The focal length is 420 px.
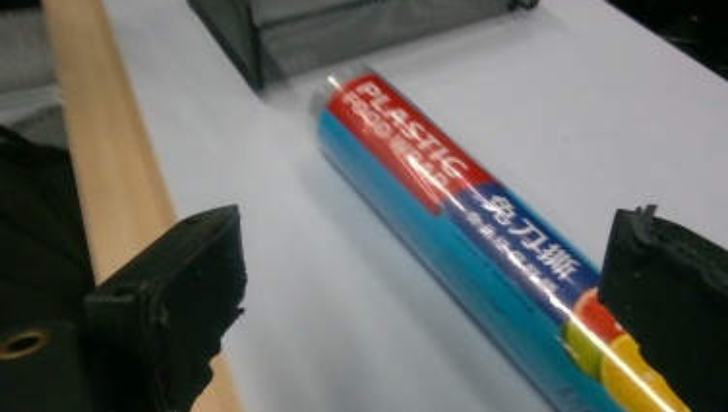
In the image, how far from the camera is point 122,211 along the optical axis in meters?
0.27

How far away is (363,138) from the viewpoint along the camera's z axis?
0.770ft

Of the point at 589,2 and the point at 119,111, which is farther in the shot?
the point at 589,2

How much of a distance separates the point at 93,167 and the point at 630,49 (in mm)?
492

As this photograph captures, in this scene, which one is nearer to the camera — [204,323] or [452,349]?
[204,323]

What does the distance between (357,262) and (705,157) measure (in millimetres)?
300

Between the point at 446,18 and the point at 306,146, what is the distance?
19.0 cm

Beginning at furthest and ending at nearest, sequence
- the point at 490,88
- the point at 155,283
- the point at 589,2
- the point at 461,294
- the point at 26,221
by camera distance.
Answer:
the point at 589,2 → the point at 490,88 → the point at 26,221 → the point at 461,294 → the point at 155,283

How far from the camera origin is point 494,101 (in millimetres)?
346

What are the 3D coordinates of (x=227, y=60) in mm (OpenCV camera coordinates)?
(-110, -118, 346)

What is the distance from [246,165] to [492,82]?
220 mm

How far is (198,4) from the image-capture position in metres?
0.36

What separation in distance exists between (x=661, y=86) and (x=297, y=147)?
34.4 centimetres

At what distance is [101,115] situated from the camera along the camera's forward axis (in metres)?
0.32

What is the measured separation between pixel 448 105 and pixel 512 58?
3.96 inches

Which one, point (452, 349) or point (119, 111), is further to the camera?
point (119, 111)

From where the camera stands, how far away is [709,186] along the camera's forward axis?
308 mm

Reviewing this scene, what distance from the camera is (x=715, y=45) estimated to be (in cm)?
158.5

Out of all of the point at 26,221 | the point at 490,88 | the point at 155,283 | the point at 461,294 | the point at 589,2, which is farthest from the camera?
the point at 589,2

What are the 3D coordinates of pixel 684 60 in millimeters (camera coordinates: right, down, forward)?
(327, -148, 416)

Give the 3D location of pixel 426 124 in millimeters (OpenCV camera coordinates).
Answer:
(35, -45, 231)

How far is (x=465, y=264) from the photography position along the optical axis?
0.20m

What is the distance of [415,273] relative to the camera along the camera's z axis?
0.24 metres
